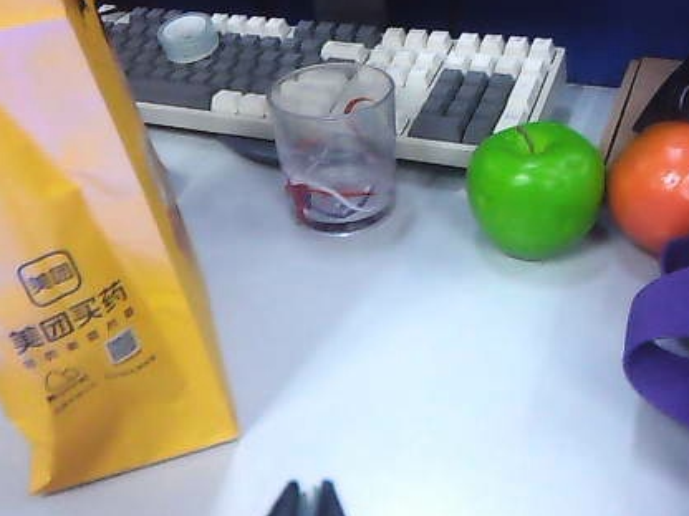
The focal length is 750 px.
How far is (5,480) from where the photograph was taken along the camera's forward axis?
366 millimetres

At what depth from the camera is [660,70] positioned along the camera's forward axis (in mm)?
564

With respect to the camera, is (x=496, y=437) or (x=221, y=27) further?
(x=221, y=27)

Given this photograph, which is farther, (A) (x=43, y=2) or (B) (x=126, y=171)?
(B) (x=126, y=171)

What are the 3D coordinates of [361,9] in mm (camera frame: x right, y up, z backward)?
(14, 210, -621)

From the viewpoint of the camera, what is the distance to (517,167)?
1.366ft

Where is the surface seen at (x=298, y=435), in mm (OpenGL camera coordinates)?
(-21, -85, -369)

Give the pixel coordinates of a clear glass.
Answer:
[333,143]

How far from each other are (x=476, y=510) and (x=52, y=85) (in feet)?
0.778

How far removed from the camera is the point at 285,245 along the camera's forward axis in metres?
0.488

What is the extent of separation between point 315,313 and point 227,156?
19.7 centimetres

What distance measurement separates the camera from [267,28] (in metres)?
0.633

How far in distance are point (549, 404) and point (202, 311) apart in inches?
6.74

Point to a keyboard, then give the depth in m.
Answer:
(419, 70), 0.556 m

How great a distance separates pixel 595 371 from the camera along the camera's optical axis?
381mm

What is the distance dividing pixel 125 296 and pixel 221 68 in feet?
1.118

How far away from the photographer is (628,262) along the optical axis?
44.3cm

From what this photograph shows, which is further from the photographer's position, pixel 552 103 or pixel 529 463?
pixel 552 103

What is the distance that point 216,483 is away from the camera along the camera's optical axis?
352mm
